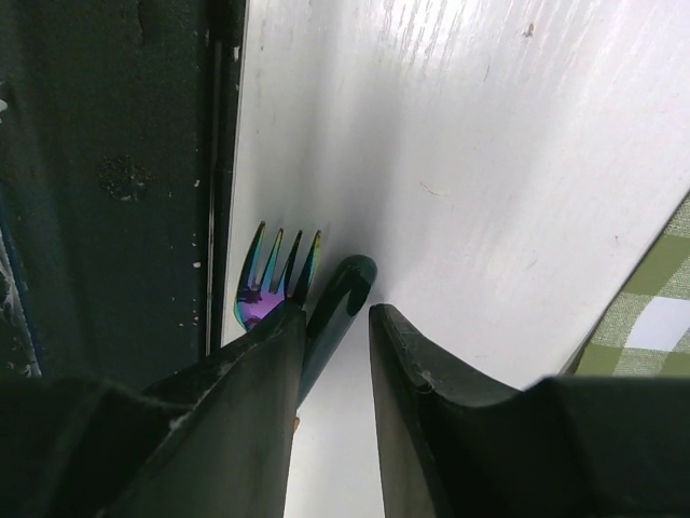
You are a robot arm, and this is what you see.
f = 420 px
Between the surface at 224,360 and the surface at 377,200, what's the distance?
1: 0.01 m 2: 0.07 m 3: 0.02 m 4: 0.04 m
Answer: 2
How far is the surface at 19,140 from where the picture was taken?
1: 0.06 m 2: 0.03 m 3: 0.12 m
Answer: 3
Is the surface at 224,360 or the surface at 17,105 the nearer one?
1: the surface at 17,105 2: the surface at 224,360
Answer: 2
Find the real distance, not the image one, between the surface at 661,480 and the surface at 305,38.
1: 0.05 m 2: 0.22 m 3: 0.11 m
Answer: 3
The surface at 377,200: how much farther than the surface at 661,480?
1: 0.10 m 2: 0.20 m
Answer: 1
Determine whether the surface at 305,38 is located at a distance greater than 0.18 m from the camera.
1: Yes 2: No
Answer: 2
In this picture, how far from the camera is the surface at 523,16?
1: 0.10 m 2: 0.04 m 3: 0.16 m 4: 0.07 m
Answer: 1
